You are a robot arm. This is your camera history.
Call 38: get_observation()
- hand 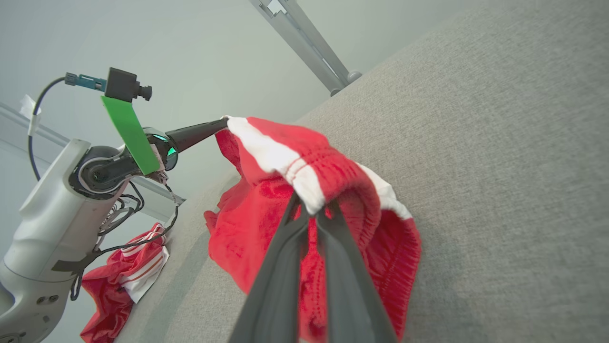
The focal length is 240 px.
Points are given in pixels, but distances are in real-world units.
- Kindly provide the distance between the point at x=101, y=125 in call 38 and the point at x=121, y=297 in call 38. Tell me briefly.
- Close to 63.7 cm.
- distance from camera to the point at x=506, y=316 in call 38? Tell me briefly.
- 9.6 cm from the camera.
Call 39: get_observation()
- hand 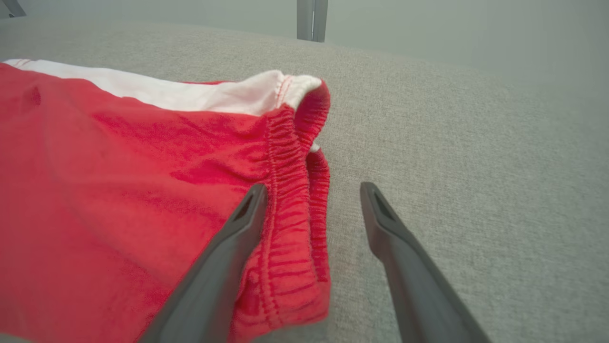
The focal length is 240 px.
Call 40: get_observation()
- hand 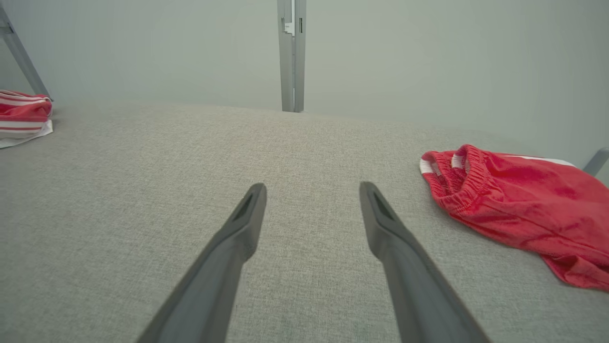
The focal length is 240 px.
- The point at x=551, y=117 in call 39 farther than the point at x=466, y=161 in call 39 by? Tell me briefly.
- Estimated 4.6 cm.
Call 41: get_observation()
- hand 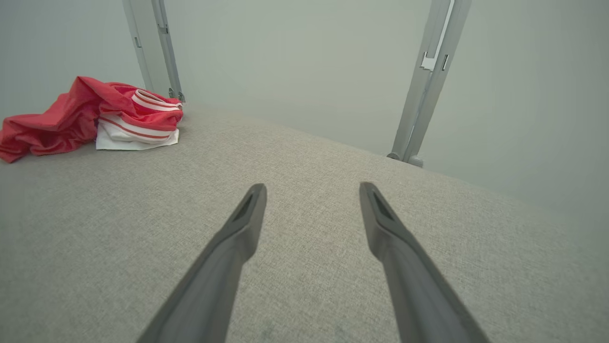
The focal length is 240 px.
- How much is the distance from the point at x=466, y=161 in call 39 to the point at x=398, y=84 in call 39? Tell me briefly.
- Somewhere around 9.9 cm.
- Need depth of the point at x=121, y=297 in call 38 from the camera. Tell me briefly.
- It's roughly 40.7 cm from the lens.
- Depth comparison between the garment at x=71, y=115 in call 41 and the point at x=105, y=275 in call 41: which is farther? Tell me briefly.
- I think the garment at x=71, y=115 in call 41.
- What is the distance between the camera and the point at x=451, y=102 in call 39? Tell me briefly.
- I'd say 20.9 cm.
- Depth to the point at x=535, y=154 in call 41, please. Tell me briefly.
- Its depth is about 47.0 cm.
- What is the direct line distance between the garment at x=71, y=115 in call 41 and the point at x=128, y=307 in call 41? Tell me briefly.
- 27.4 cm or so.
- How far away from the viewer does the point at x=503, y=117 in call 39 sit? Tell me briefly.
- That's 20.0 cm.
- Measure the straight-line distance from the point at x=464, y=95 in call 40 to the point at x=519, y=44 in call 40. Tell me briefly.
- The distance is about 16.0 cm.
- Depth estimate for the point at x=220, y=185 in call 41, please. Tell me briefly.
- I'd estimate 27.3 cm.
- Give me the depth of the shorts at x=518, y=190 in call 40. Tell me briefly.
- Its depth is about 22.5 cm.
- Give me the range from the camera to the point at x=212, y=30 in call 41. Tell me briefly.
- About 73.7 cm from the camera.
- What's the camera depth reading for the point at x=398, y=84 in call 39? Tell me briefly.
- 22.2 cm.
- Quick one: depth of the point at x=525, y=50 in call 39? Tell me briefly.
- The depth is 46.3 cm.
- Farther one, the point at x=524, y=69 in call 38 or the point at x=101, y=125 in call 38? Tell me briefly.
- The point at x=101, y=125 in call 38 is the farther one.
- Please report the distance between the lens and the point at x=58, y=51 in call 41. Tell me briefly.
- The depth is 70.6 cm.
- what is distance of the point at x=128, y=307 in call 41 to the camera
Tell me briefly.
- The point at x=128, y=307 in call 41 sits about 15.9 cm away.
